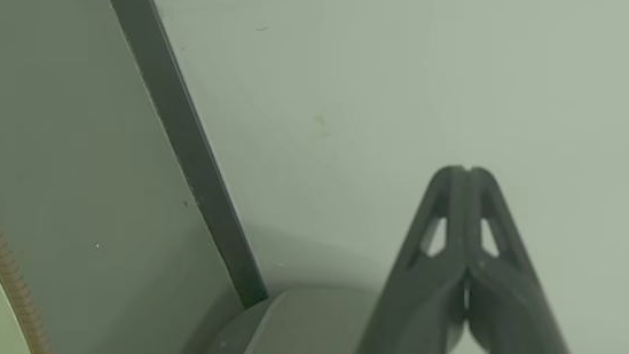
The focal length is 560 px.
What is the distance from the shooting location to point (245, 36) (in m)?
0.484

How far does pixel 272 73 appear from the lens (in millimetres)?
489

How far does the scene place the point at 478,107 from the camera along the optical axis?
1.353 ft

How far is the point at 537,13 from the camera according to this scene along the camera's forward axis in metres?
0.361

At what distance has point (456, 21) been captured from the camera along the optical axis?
390 millimetres

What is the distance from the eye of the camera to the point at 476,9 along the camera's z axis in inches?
14.96

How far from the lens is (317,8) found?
0.437 meters

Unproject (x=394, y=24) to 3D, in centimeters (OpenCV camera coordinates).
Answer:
(5.9, -11.4, 41.5)

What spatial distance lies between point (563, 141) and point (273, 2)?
0.815 feet

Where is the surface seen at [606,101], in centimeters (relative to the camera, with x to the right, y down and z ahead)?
(20.5, -5.4, 36.4)

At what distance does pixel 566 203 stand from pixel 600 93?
0.321 ft

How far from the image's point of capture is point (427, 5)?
0.395 m

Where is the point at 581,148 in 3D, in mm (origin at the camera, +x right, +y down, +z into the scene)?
(197, -21, 388)

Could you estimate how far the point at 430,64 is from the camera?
1.362 ft
